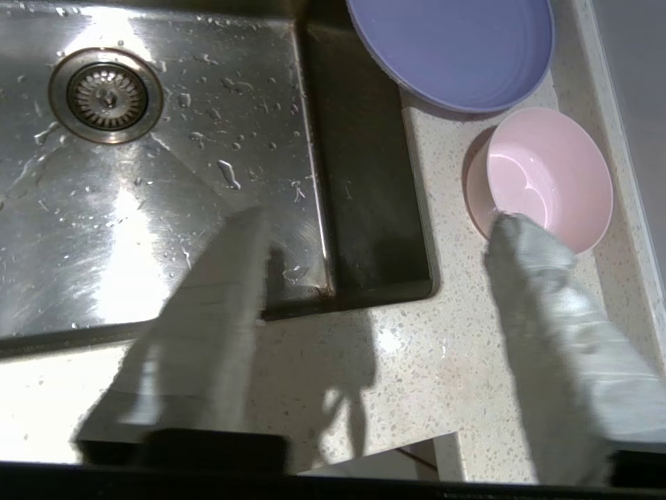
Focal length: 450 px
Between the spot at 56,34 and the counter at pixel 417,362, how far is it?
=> Best guess: 55.5 cm.
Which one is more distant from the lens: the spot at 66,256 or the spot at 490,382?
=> Looks like the spot at 66,256.
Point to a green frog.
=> This photo doesn't show any green frog.
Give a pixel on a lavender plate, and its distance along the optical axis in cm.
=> 451,48, 37.5 cm
